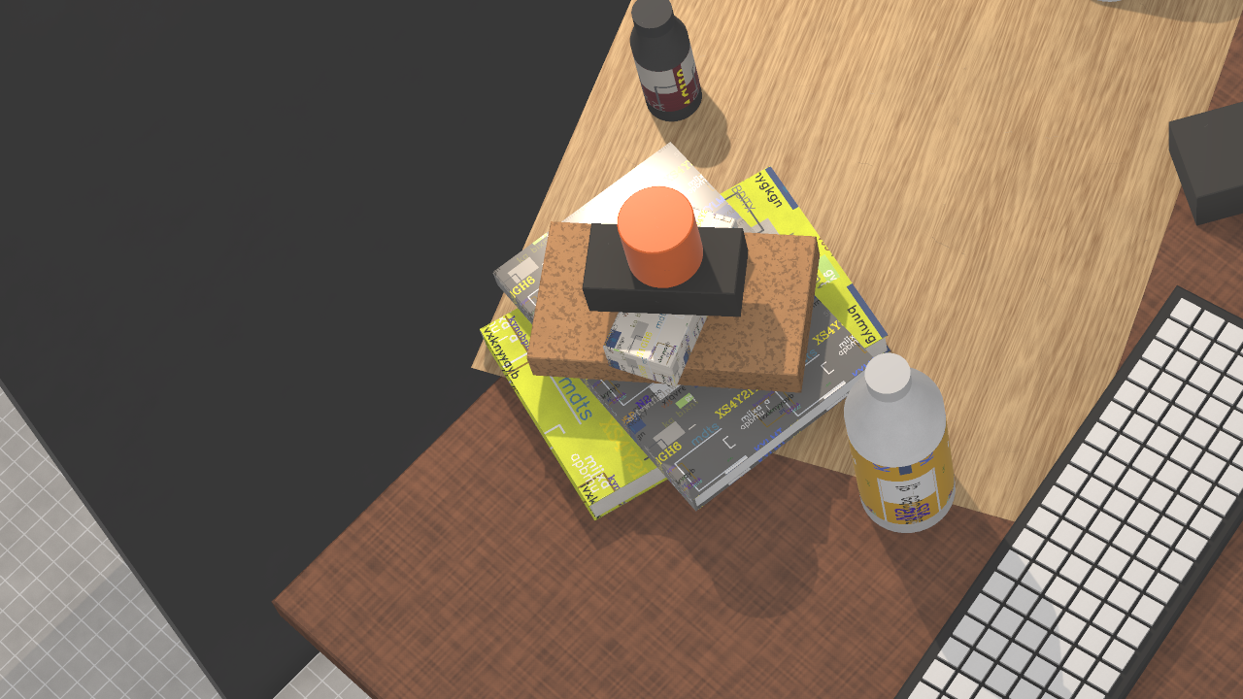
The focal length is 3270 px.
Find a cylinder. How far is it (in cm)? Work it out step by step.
Location: (660, 237)
Opposite edges: (646, 187), (673, 286)
Size in pixels = √((673 - 646)² + (286 - 187)²) = 103 px
Actual size ≈ 7.0 cm
Depth = focal length · actual size / size in pixels = 3270 · 7.0 / 103 = 222.2 cm
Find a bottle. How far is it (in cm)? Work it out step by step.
Location: (664, 61)
Opposite edges: (636, 65), (692, 52)
Size in pixels = √((692 - 636)² + (65 - 52)²) = 57 px
Actual size ≈ 4.2 cm
Depth = focal length · actual size / size in pixels = 3270 · 4.2 / 57 = 240.9 cm
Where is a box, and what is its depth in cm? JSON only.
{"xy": [685, 298], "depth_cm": 224.8}
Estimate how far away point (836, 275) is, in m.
2.360
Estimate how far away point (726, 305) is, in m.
2.249
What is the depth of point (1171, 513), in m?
2.247
